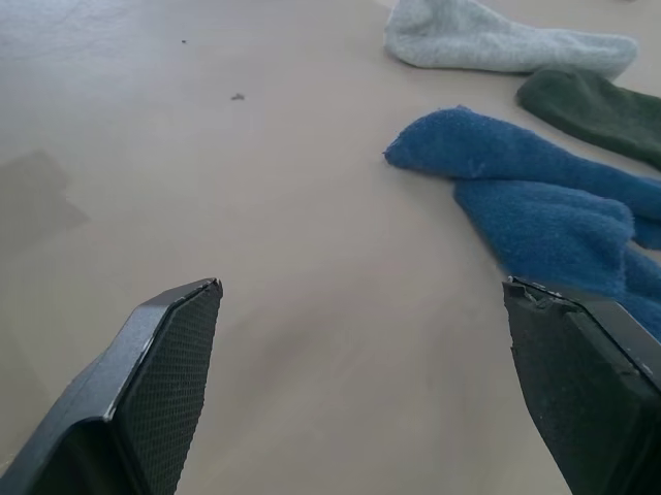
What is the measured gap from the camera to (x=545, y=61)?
0.29 meters

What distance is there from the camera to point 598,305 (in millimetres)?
73

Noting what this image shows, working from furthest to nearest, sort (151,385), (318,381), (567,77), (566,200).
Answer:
1. (567,77)
2. (566,200)
3. (318,381)
4. (151,385)

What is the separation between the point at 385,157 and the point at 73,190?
0.16 m

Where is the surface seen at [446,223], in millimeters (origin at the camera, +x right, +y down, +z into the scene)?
(63, -12, 210)

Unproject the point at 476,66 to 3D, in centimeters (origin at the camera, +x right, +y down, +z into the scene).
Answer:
(10.9, -12.9, 28.9)

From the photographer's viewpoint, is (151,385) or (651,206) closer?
(151,385)

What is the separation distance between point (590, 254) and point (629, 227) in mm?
26

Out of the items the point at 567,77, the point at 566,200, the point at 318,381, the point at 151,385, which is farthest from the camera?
the point at 567,77

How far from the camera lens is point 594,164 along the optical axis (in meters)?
0.20

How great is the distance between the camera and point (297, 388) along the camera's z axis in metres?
0.14

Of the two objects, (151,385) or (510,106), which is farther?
(510,106)

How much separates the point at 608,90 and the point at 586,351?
0.29 metres

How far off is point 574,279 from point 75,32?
34.3 cm

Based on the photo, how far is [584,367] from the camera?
0.07 metres

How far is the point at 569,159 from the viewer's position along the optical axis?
205 mm

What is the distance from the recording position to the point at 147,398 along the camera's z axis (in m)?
0.06

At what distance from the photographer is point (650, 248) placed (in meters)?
0.21

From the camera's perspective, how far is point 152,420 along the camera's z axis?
0.06 m

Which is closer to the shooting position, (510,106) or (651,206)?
(651,206)

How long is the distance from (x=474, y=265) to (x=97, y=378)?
171 millimetres

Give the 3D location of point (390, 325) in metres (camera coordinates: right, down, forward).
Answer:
(0.027, 0.032, 0.167)

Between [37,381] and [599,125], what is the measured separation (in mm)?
331
